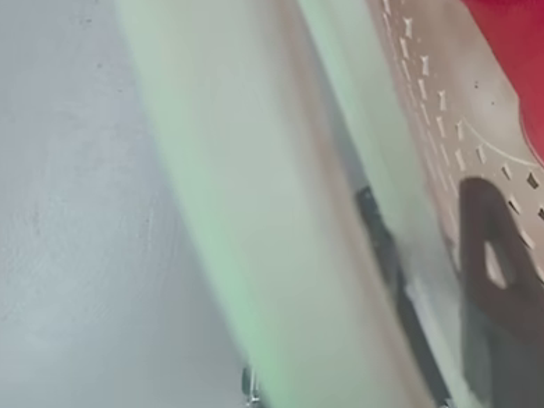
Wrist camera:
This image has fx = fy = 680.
In the real scene, the spot at (x=24, y=41) and the spot at (x=107, y=247) are separated by 13.4 cm, point to point.
In the real scene, the spot at (x=22, y=210) and the spot at (x=60, y=121) are separated by 6.3 cm, point to point.
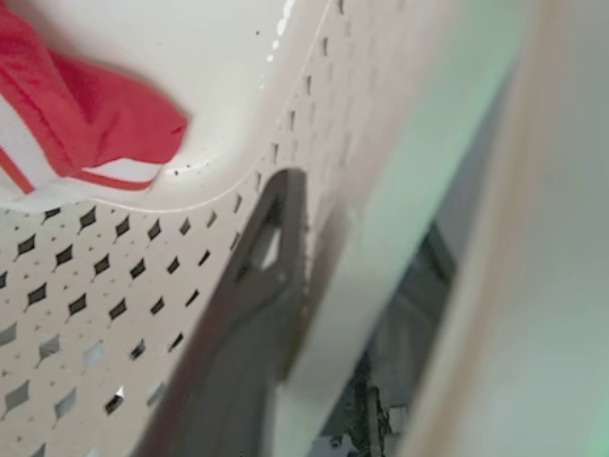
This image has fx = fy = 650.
In the real scene, the spot at (x=219, y=104) and the spot at (x=85, y=53) are separated by 4.9 cm, point to point.
In the real scene, the spot at (x=151, y=112) and the spot at (x=303, y=42) are separated by 5.9 cm, point to point.
